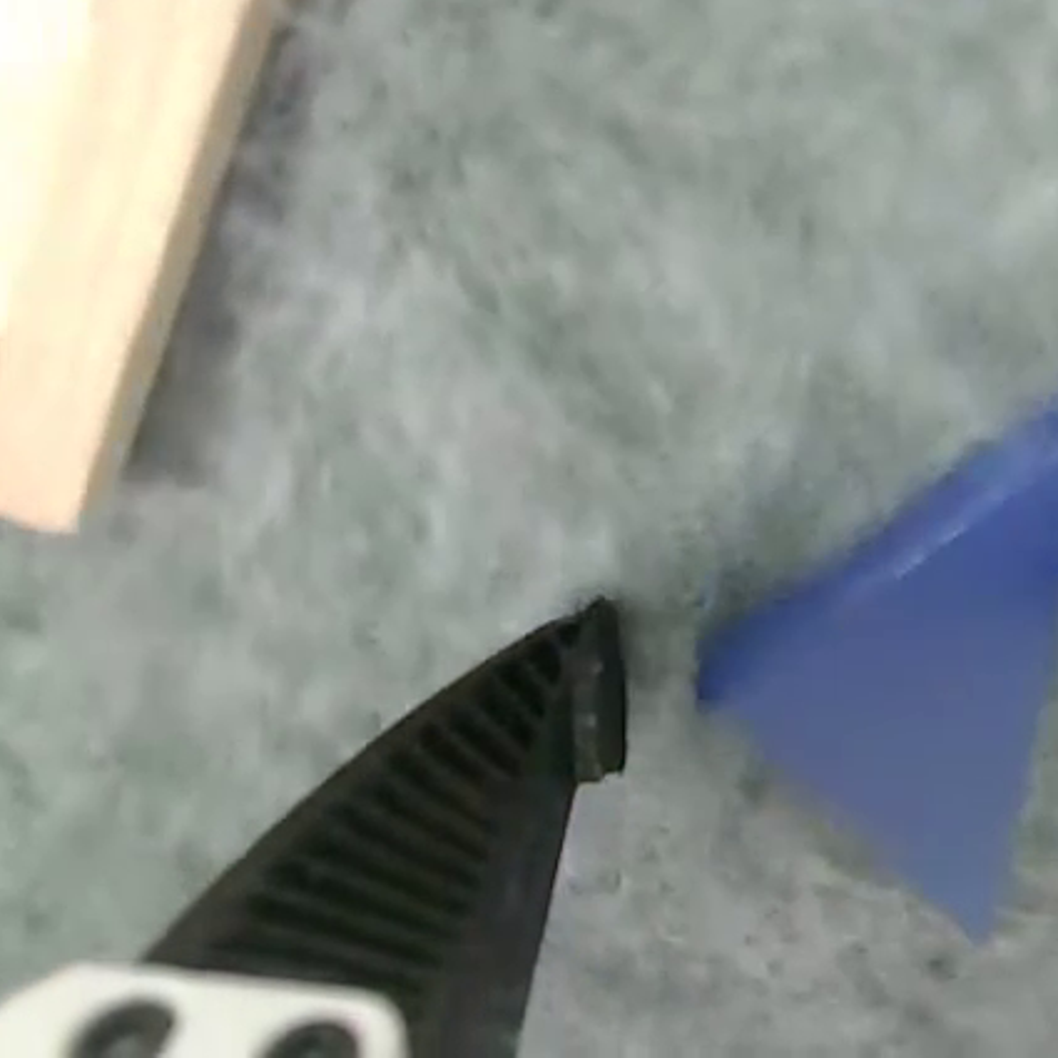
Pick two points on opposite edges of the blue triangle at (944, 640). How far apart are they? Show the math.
True span ≈ 3.3 cm
Opposite edges: (772, 601), (1053, 665)
Apparent span = √((1053 - 772)² + (665 - 601)²) = 288 px
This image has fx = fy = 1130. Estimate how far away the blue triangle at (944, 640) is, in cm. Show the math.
Depth = focal length · true span / apparent span = 1130 · 3.3 / 288 = 12.9 cm
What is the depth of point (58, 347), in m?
0.101
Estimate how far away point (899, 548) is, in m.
0.121
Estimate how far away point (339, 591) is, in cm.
12.2
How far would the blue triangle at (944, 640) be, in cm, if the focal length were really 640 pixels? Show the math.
Depth = focal length · true span / apparent span = 640 · 3.3 / 288 = 7.3 cm
